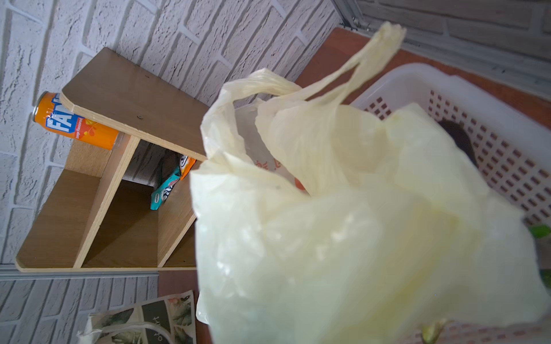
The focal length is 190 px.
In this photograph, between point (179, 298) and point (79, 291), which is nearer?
point (179, 298)

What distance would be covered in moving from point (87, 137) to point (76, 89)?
133mm

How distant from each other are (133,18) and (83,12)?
0.081 m

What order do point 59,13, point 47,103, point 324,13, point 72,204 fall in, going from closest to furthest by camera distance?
point 47,103
point 59,13
point 72,204
point 324,13

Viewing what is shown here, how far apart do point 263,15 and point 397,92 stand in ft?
1.227

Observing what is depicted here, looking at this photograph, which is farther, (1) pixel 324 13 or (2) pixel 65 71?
(1) pixel 324 13

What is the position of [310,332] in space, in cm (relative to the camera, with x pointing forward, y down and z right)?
(6.8, 5.4, 1.6)

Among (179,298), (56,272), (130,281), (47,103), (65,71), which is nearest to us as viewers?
(47,103)

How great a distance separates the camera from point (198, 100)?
53.8cm

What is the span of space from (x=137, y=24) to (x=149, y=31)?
24 millimetres

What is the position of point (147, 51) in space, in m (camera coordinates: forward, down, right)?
(0.434, -0.244, -0.260)

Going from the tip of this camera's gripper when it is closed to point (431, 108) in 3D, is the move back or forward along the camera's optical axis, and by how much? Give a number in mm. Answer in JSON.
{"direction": "forward", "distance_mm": 149}

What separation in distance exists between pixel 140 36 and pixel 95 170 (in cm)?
34.9

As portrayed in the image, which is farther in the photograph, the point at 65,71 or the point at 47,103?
the point at 65,71

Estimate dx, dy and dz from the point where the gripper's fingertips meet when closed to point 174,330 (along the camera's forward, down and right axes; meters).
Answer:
(0.438, 0.371, -0.243)

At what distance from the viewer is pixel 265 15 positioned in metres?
0.470

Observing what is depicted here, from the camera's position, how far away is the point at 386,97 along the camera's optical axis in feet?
0.876

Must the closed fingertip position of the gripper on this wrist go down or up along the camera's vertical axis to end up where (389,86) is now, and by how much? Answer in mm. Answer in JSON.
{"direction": "up", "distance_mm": 151}

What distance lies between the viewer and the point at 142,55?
43.5cm

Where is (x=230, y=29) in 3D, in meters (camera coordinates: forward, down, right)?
(0.463, -0.309, -0.079)

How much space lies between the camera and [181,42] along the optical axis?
0.446 m

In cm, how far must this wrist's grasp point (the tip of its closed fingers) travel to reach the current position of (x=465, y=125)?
25.5

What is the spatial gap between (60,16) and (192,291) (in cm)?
71.4

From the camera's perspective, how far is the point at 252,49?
19.92 inches

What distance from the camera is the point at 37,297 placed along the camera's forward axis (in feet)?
2.182

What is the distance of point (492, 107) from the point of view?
17.3 cm

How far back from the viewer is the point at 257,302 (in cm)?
6.9
